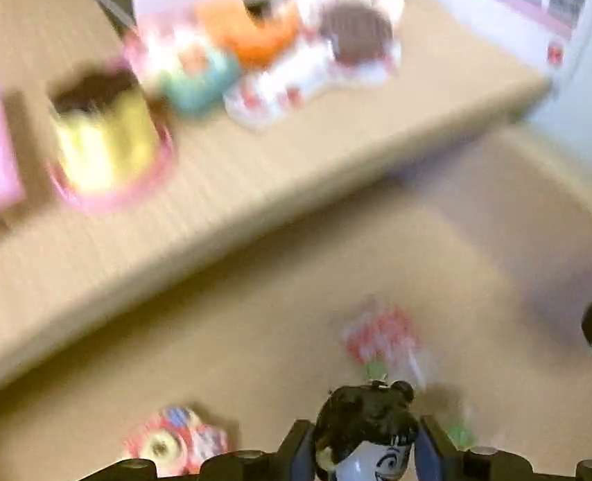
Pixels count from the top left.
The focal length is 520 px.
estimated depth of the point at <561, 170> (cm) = 30
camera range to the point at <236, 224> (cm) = 22
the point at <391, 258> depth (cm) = 36
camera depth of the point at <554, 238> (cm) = 30
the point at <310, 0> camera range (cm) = 30
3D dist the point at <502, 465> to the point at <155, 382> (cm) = 24
